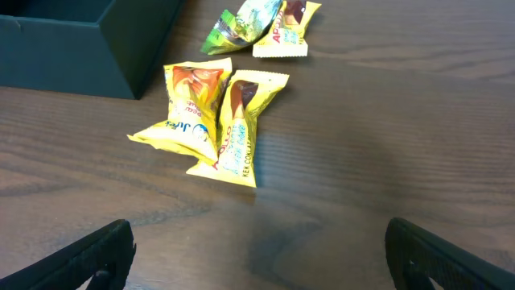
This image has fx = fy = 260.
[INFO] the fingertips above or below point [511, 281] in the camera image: above
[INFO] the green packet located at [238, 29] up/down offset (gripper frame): up 7 cm
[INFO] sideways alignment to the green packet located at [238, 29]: left 2 cm
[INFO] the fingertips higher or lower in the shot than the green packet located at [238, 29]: lower
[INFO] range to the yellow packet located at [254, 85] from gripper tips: 15 cm
